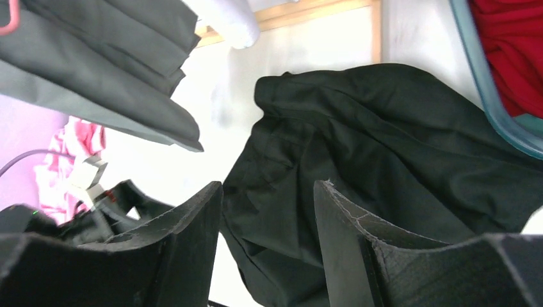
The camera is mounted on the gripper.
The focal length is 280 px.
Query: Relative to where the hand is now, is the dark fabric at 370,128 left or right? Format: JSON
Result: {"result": "right"}
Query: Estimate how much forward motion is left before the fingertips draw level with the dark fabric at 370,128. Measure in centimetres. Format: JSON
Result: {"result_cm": 18.4}
